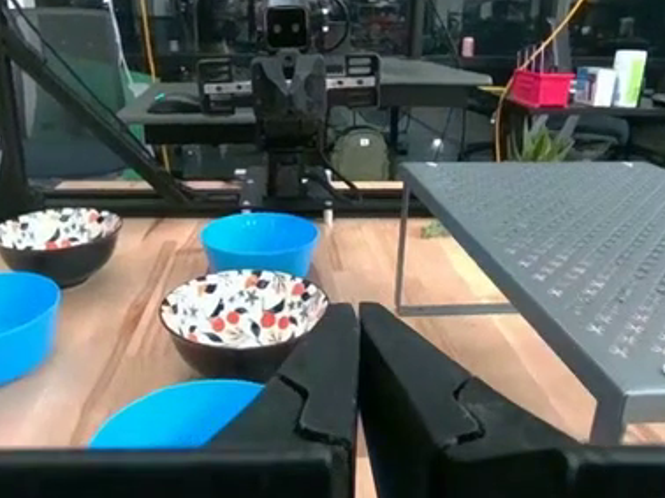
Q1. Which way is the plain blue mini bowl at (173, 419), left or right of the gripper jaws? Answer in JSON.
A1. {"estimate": "left"}

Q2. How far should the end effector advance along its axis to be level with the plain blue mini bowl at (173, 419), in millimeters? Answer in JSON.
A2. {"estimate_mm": 167}

